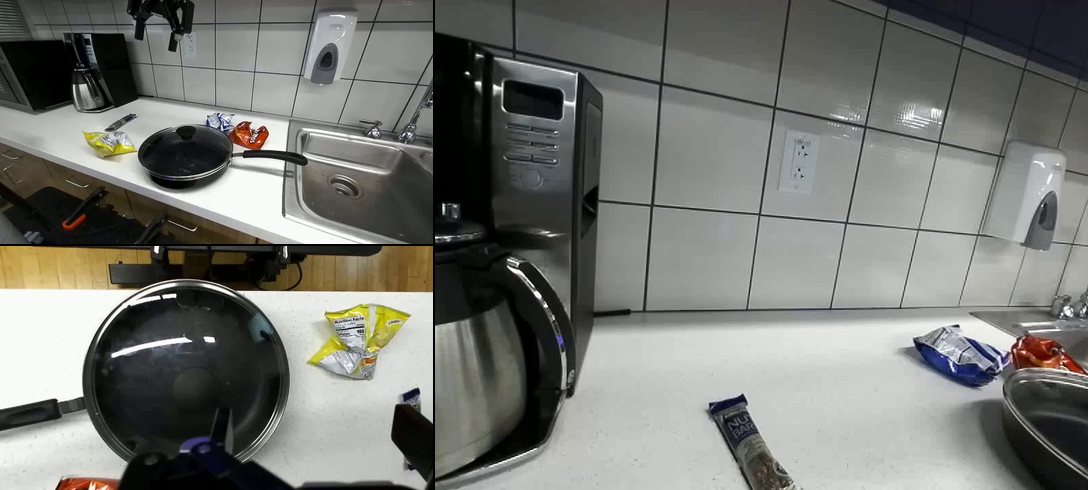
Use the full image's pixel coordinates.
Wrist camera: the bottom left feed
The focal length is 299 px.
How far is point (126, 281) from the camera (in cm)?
117.4
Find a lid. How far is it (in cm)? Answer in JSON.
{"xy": [155, 372], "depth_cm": 45.7}
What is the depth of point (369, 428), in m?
0.574
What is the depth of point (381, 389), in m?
0.567
